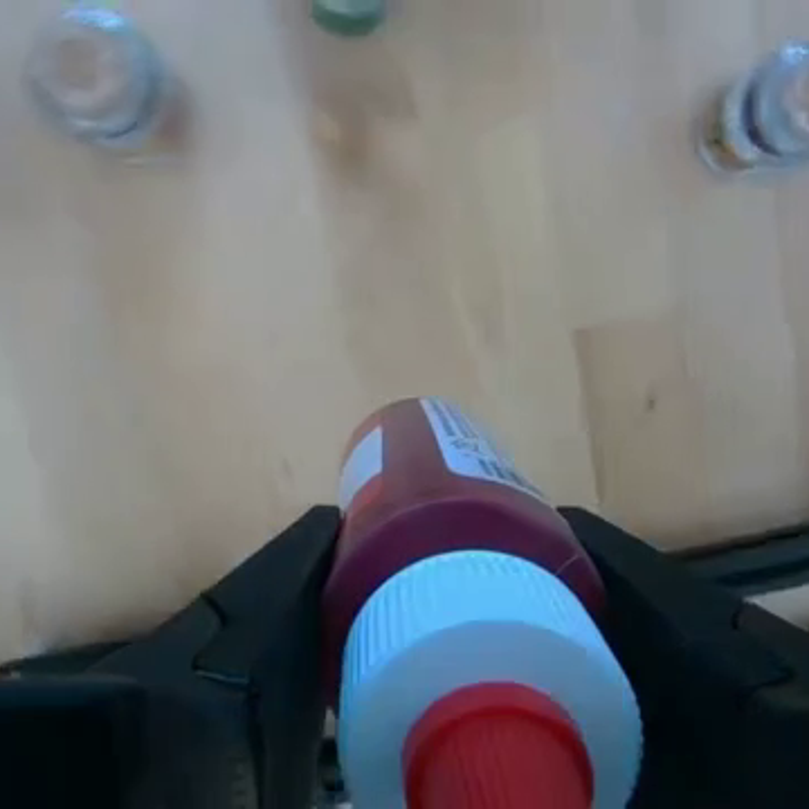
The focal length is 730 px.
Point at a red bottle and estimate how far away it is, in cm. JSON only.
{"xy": [439, 497], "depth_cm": 8.0}
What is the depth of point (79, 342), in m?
0.301
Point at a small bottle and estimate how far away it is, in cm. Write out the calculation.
Pixel: (787, 120)
Edge pixels: (777, 52), (792, 165)
Size in the image = sqrt((792 - 777)**2 + (165 - 52)**2) = 114 px
Physical size ~ 4.0 cm
Depth = focal length * physical size / size in the image = 730 * 4.0 / 114 = 25.6 cm
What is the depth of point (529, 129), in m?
0.295
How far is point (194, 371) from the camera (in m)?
0.305
